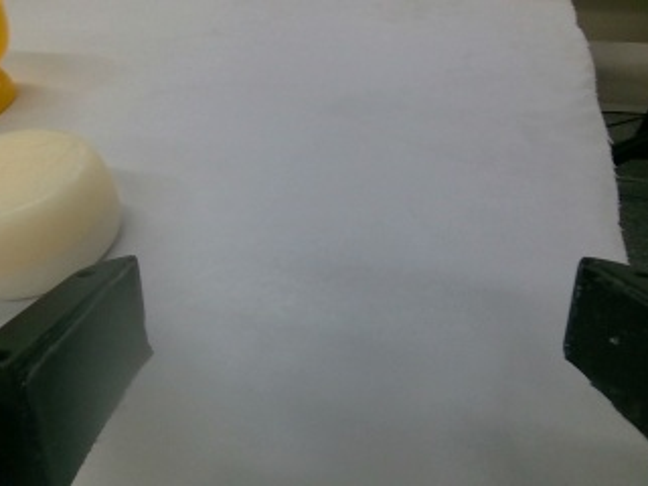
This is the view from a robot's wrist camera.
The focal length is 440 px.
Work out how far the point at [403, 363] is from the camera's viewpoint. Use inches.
Somewhere near 5.3 inches.
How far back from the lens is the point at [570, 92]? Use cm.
It's about 24.9 centimetres away.
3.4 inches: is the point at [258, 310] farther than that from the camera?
Yes
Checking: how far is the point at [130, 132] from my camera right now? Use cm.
About 23.5 centimetres.
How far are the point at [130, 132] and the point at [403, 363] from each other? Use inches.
Close to 7.4 inches.
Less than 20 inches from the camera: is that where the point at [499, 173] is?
Yes
